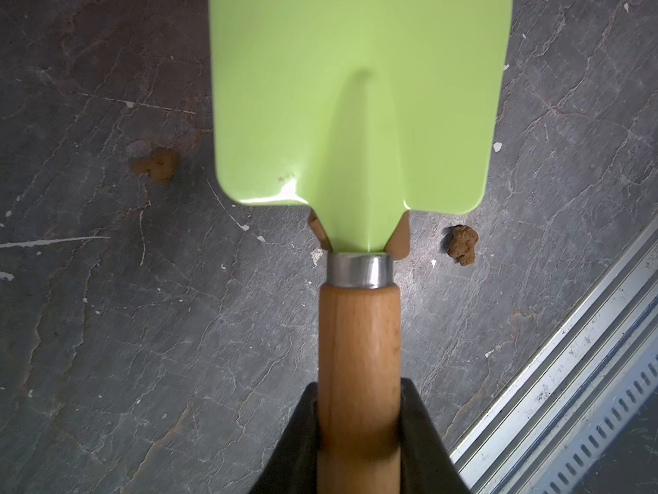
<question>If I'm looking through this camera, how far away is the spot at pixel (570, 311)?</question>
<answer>It's 9.3 inches away.</answer>
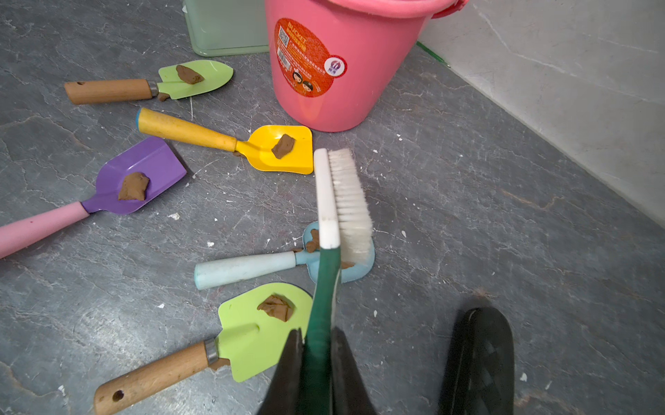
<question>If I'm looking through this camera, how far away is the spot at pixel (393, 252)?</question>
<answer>It's 12.0 inches away.</answer>
